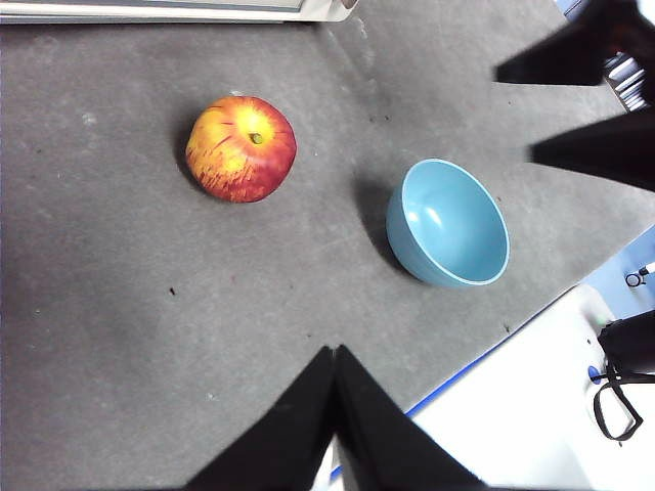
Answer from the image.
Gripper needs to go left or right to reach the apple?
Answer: Left.
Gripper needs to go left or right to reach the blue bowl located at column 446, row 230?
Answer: Right.
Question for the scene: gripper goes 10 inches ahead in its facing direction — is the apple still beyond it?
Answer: No.
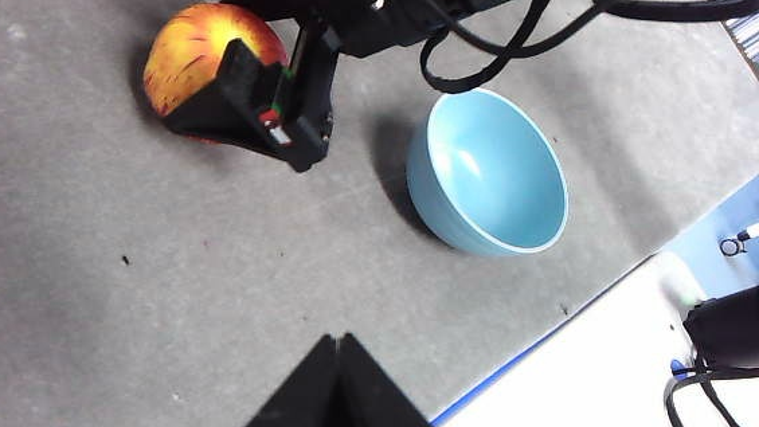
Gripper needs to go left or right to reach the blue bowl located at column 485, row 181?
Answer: Right.
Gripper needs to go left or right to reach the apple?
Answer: Left.
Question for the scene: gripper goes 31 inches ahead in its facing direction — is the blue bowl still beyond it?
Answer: No.
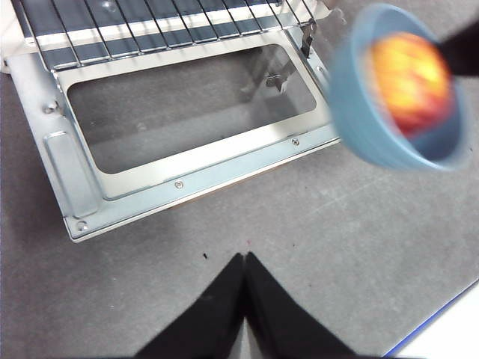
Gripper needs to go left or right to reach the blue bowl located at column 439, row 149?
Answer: Right.
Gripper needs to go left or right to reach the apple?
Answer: Right.
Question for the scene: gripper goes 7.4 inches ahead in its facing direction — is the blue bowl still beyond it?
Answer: No.
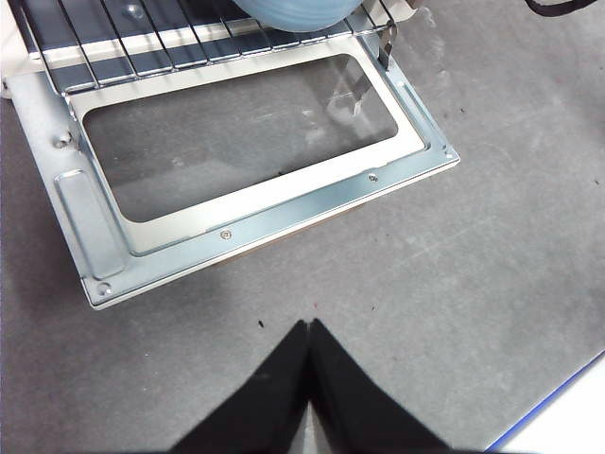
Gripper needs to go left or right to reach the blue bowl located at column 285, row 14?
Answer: Left.
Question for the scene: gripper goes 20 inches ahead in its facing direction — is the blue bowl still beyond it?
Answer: No.
